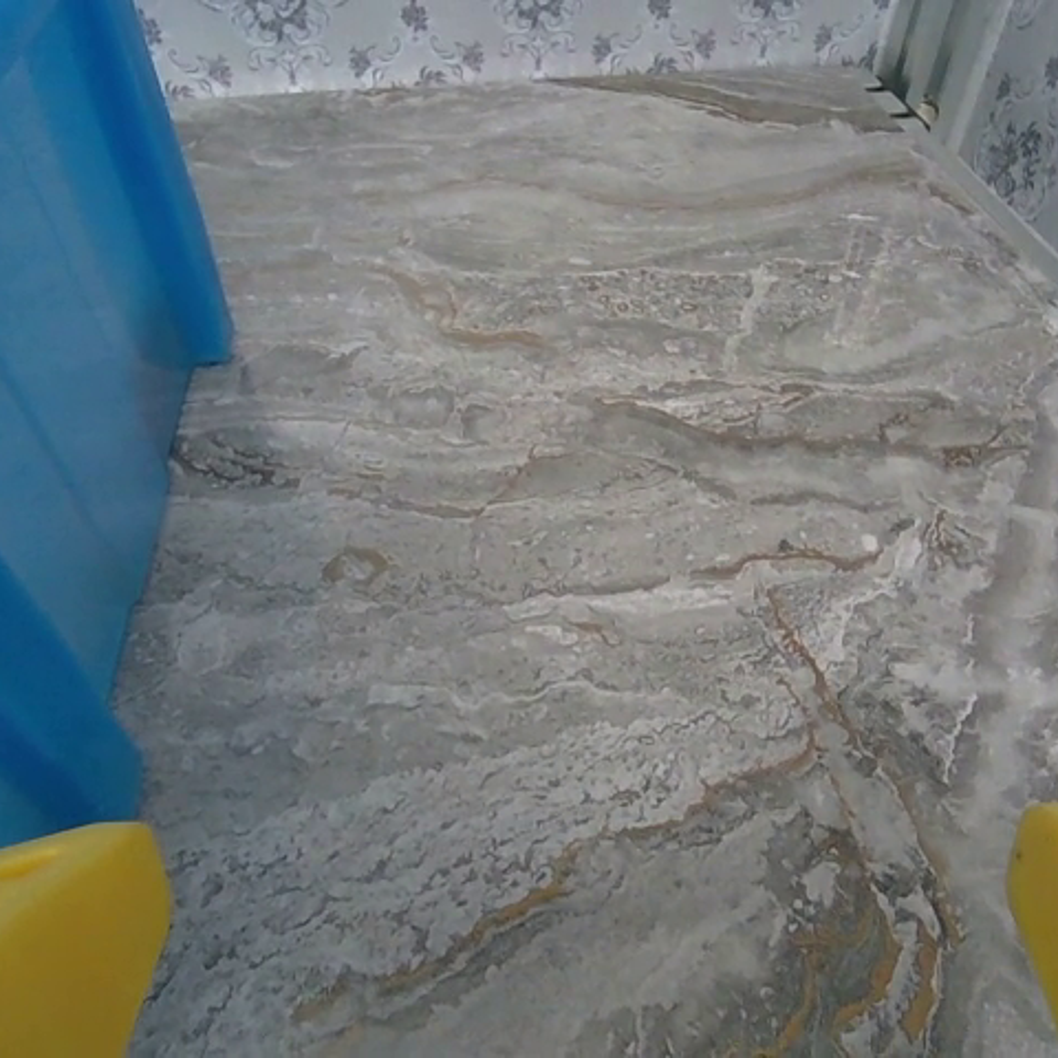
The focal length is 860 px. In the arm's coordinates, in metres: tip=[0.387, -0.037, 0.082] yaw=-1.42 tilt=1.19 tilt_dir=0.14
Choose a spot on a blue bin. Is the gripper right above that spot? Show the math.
Blue bin: at (49, 307)
Going straight down, the gripper lands at: (578, 1015)
Offset right in the image ≈ -0.091 m
Offset up in the image ≈ 0.091 m
Image right, in the arm's axes = (cos(yaw), sin(yaw)) = (cos(-1.42), sin(-1.42)) = (0.150, -0.989)
Image up, in the arm's axes = (-sin(yaw), cos(yaw)) = (0.989, 0.150)
Move = offset right × image right + offset up × image up = -0.091 × (0.150, -0.989) + 0.091 × (0.989, 0.150) = (0.076, 0.104) m
New position = tip + move = (0.387, -0.037) + (0.076, 0.104) = (0.463, 0.067) m
Distance to move = √(0.076² + 0.104²) = 0.129 m
Lined up (within 0.02 m)? 0.129 ≥ 0.02, so no
